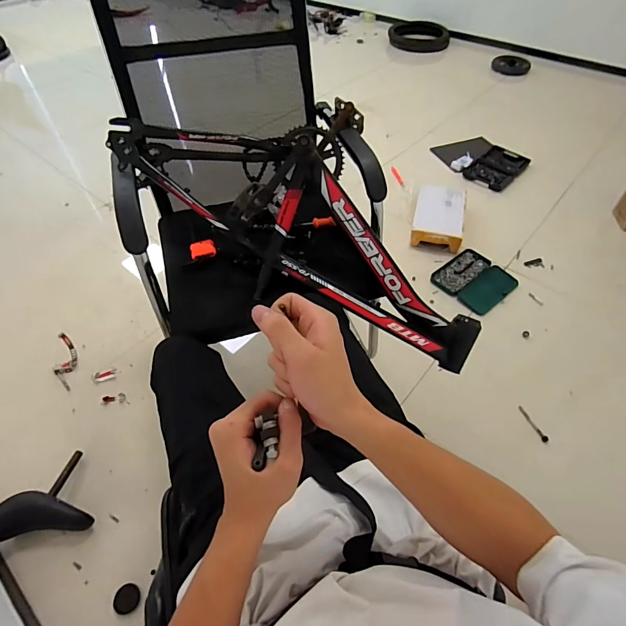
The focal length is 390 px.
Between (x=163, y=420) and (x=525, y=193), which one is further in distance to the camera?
(x=525, y=193)

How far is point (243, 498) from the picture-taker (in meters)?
0.318

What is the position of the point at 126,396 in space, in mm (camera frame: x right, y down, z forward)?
(-563, 250, 1168)

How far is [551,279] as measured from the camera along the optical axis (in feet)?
4.762

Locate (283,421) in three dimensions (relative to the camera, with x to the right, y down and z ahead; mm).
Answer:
(-24, 89, 318)

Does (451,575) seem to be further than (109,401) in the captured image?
No

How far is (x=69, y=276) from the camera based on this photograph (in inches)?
58.43

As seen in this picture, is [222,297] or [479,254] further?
[479,254]

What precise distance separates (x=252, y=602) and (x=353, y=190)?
740 millimetres

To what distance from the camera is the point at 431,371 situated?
1.184m

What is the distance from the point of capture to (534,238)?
1559mm

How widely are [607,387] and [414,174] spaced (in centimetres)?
122.9

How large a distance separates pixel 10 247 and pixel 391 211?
5.319 feet

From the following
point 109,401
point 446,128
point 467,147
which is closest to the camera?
point 109,401

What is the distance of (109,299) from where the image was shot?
4.597 ft

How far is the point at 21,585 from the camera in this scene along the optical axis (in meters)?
0.868

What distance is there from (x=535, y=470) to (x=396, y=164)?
151.8 centimetres

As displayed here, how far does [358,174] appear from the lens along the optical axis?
0.840m

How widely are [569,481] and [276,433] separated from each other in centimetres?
109.2

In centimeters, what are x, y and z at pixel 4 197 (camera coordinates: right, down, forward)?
(-143.8, -54.0, 180.9)

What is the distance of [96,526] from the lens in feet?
3.127

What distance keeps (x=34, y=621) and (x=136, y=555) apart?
0.210 metres

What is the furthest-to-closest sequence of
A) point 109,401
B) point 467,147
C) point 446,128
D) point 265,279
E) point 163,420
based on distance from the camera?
point 446,128 → point 467,147 → point 109,401 → point 265,279 → point 163,420
